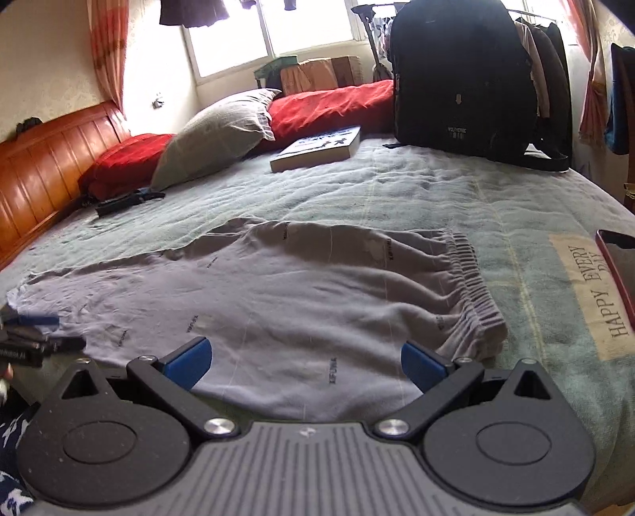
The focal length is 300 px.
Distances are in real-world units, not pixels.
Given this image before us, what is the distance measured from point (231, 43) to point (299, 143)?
2.308m

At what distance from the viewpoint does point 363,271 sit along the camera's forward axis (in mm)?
233

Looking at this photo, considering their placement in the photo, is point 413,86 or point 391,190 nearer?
point 391,190

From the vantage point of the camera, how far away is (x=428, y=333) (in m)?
0.173

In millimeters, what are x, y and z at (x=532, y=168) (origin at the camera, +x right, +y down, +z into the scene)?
(407, -190, 395)

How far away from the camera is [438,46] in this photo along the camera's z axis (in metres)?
0.442

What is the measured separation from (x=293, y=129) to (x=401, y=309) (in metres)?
0.794

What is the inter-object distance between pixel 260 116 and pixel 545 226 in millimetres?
814

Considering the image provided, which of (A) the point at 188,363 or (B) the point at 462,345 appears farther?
(B) the point at 462,345

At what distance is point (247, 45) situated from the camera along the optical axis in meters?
2.053

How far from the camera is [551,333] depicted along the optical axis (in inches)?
5.85

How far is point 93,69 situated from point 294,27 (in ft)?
5.460

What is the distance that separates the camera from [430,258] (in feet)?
0.689

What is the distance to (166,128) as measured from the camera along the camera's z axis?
201.7 centimetres

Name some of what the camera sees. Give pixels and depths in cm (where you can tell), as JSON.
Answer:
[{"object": "grey trousers", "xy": [278, 310], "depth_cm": 22.1}, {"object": "gathered waistband", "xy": [472, 294], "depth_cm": 17.4}, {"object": "book", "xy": [318, 149], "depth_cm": 59.9}, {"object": "phone", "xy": [619, 270]}, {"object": "bed", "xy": [457, 191], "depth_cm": 35.2}]

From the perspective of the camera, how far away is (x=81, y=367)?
6.9 centimetres

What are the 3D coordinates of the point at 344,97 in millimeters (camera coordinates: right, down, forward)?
(124, -603, 884)

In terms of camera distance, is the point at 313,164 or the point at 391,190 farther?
the point at 313,164
